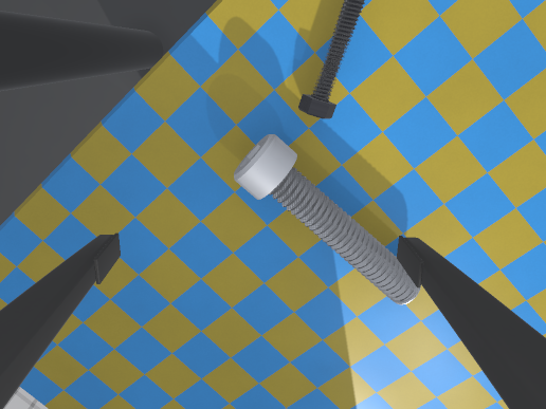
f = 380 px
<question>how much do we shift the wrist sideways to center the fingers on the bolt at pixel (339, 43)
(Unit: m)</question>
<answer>Right by 0.030 m</answer>
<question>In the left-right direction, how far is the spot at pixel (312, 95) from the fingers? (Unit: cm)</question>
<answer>Right by 2.1 cm</answer>
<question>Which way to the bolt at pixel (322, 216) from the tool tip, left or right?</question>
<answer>Right</answer>
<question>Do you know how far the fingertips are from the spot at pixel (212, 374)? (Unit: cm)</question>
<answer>13.5 cm</answer>
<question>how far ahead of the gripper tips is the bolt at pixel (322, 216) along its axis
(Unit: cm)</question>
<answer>4.6 cm</answer>
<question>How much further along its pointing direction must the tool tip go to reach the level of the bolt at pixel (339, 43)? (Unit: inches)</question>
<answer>2.1 in</answer>
